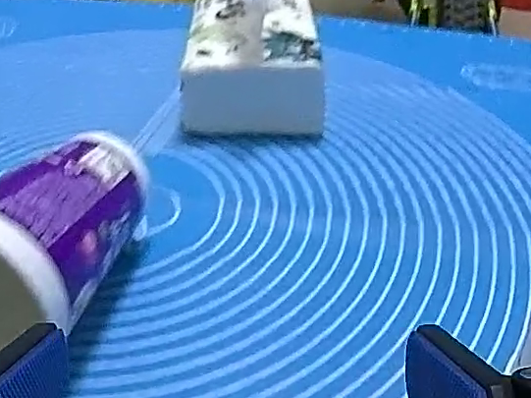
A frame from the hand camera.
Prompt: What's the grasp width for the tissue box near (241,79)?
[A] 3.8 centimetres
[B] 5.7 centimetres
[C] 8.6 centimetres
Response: C

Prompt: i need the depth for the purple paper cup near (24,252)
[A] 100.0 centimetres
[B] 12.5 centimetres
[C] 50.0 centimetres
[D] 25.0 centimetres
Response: D

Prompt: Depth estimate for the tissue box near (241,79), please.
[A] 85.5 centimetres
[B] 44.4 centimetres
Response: B

